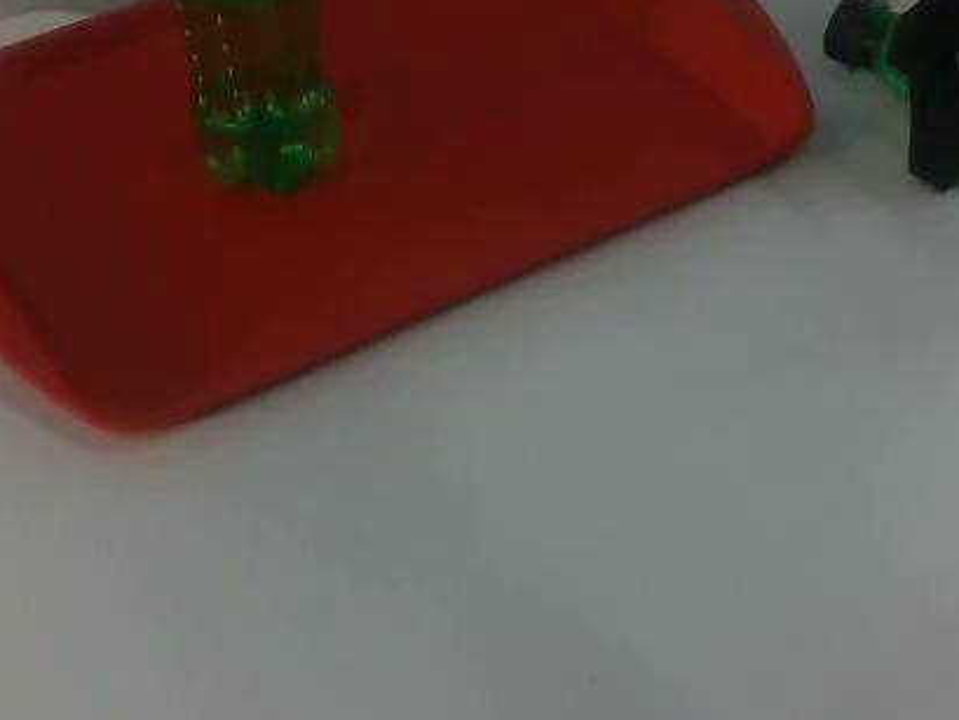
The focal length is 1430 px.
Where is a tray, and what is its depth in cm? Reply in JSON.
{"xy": [472, 179], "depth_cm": 61.7}
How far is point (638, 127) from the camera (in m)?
0.639
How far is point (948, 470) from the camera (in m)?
0.514
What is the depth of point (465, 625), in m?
0.472
